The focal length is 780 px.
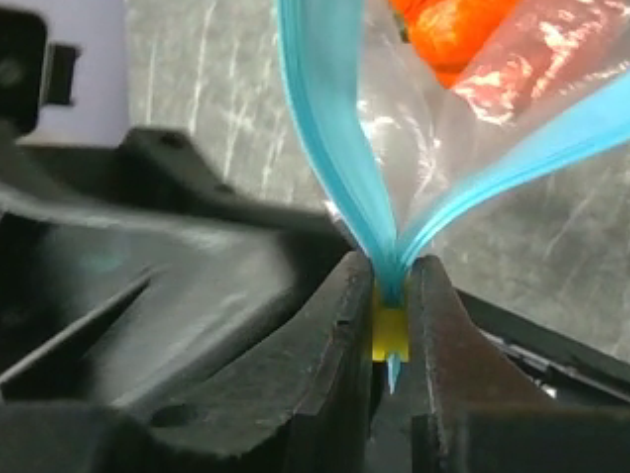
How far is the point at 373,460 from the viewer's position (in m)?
0.448

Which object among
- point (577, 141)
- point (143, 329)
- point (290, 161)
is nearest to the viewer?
point (577, 141)

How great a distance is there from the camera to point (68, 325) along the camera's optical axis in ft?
0.612

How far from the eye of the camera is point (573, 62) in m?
0.159

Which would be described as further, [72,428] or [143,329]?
[143,329]

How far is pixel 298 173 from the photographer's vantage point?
0.477 m

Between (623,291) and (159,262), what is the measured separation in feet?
0.636

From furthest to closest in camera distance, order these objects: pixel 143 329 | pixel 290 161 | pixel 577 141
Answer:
1. pixel 290 161
2. pixel 143 329
3. pixel 577 141

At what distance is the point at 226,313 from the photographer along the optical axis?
156mm

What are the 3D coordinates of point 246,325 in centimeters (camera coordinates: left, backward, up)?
(1.2, -15.1, -1.6)

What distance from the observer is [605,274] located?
296 mm

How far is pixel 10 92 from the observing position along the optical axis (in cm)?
26.0

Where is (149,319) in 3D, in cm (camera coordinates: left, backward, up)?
(3.4, -17.1, -1.7)

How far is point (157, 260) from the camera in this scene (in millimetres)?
172

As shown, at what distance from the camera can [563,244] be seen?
0.312m

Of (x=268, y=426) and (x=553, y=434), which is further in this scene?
(x=268, y=426)

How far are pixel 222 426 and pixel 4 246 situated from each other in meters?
0.146

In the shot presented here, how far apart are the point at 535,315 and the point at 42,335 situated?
0.692ft

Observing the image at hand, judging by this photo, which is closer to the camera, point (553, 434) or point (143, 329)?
point (553, 434)

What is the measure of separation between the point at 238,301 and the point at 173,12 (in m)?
0.480

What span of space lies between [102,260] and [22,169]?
4.0 cm

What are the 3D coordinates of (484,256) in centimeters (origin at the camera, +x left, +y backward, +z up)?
(-7.8, -35.3, -0.9)

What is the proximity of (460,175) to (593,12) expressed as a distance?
5.1cm
